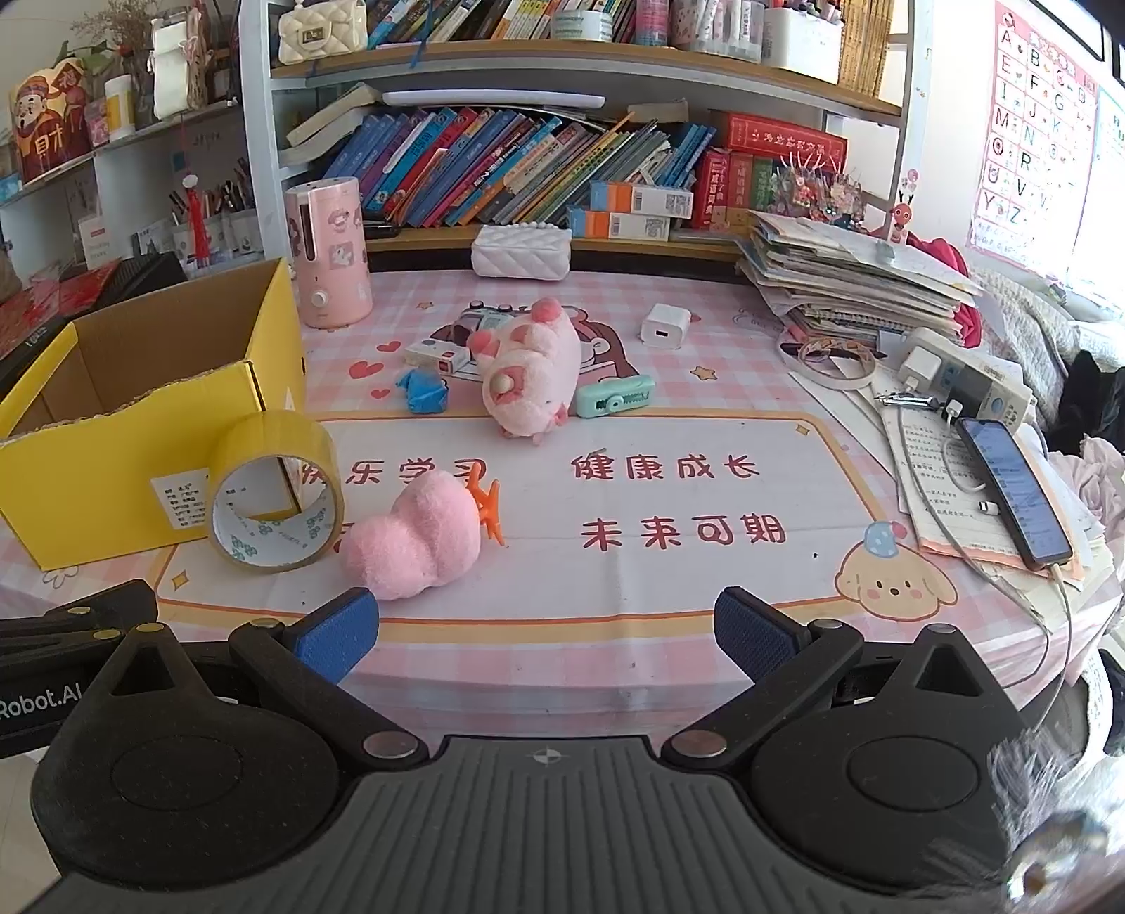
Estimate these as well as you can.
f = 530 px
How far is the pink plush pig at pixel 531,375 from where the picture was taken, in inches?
I'd say 13.8 inches.
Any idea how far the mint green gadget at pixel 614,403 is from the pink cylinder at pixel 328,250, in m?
Looks like 0.339 meters.
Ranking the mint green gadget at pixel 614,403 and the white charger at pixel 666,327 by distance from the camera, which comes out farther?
It would be the white charger.
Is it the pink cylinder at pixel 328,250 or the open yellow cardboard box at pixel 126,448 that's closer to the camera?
The open yellow cardboard box is closer to the camera.
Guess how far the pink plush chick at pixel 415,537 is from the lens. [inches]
Estimated at 10.0 inches.
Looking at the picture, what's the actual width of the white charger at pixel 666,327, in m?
It measures about 0.046 meters.
